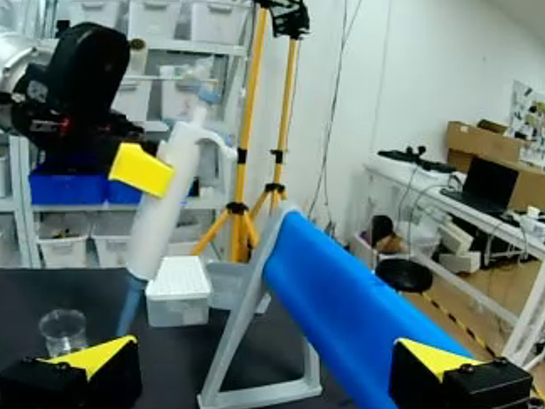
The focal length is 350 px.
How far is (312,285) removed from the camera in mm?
261

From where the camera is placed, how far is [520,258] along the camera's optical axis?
2980 millimetres

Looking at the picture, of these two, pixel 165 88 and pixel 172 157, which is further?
pixel 165 88

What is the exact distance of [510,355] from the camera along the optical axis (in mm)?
1363

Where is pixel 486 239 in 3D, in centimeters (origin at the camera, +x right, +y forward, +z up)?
(189.7, 272.3, -29.4)

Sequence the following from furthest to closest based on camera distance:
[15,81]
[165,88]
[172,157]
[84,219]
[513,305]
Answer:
[513,305] → [84,219] → [165,88] → [15,81] → [172,157]

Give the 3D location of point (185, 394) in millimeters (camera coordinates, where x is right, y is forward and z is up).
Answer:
(-113, 408, -248)

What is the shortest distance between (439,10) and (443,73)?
60.1cm

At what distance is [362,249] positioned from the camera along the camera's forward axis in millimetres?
2502

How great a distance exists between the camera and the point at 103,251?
1.812 meters

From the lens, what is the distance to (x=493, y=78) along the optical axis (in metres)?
3.115

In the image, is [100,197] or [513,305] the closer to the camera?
[100,197]

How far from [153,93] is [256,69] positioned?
534 mm

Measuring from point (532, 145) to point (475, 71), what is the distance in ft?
5.175

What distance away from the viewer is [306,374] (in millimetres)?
428

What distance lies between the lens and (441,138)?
3.065 meters

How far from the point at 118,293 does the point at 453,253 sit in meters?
2.720

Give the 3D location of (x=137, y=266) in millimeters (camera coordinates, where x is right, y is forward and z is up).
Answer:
(-101, 249, -46)

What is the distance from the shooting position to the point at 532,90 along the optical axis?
338.9 cm

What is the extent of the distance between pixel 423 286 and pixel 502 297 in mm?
1288

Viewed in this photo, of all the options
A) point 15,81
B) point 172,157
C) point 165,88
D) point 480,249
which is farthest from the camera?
point 480,249

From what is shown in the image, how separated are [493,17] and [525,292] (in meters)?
2.808
